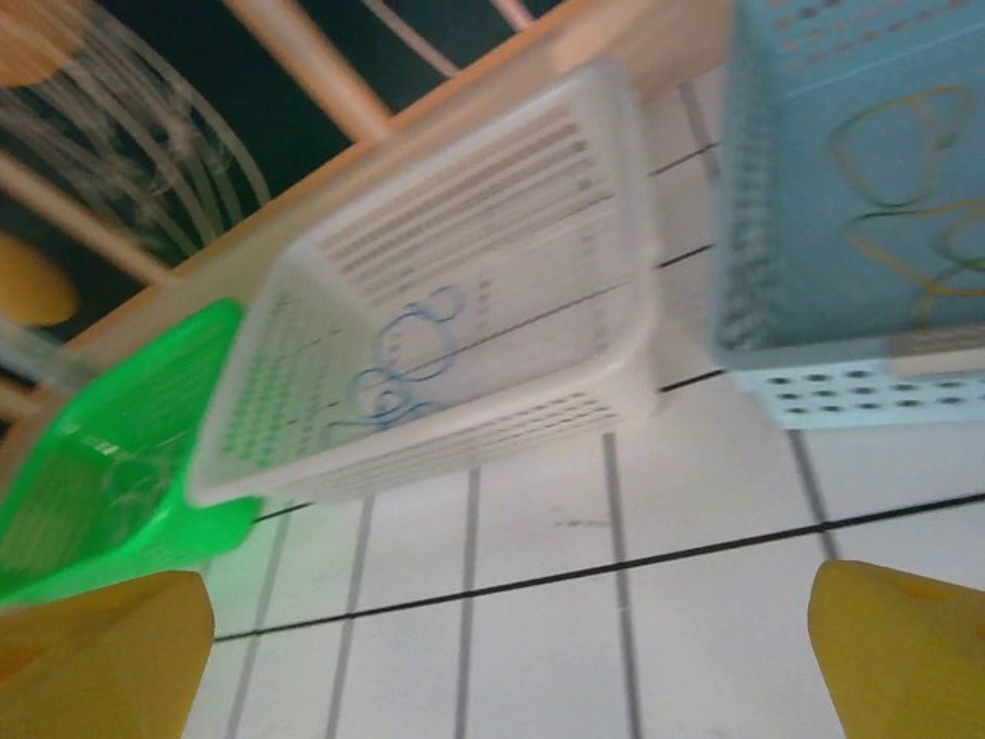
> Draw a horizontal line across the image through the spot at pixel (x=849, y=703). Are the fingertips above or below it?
In the image, the fingertips are above the spot at pixel (x=849, y=703).
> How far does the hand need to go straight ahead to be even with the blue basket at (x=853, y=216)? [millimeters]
278 mm.
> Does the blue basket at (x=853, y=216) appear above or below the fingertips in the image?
In the image, the blue basket at (x=853, y=216) is above the fingertips.
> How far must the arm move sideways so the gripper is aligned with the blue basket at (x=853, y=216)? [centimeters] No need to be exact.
About 20 cm right.
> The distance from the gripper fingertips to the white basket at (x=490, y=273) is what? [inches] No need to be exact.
The white basket at (x=490, y=273) is 17 in away.
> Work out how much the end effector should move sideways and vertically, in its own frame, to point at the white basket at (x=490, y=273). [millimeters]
It's 5 mm left and 81 mm down in the gripper's frame.
